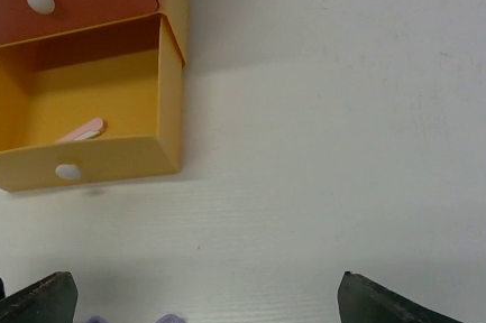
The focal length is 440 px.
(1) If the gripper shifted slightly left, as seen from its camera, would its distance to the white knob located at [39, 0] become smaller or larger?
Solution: Smaller
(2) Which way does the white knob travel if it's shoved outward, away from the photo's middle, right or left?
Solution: Left
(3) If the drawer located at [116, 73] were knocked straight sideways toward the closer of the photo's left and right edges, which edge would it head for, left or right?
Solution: Left
